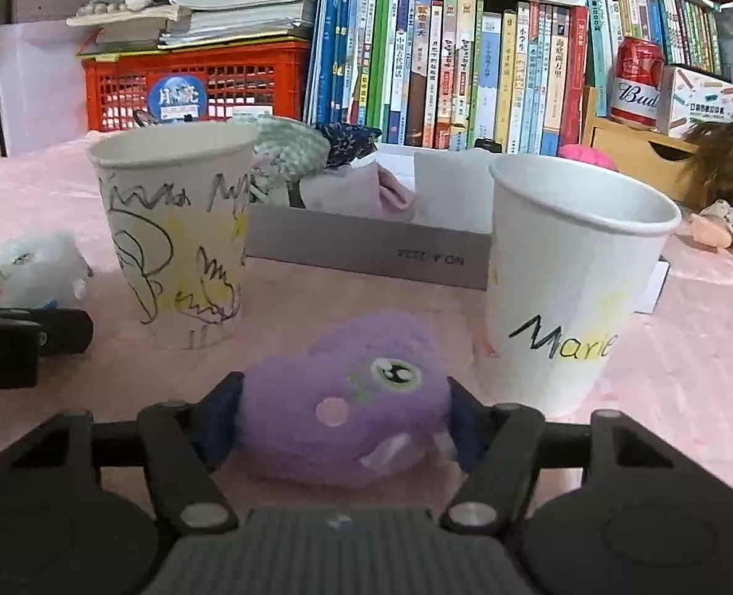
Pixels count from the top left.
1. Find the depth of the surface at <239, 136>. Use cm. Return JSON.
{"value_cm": 19.1}
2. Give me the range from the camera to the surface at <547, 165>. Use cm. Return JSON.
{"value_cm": 18.0}
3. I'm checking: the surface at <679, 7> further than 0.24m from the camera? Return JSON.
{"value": true}
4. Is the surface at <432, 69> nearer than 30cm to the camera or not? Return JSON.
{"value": false}
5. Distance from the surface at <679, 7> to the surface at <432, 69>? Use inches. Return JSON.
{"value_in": 15.4}
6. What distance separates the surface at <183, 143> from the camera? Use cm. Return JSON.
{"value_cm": 20.1}
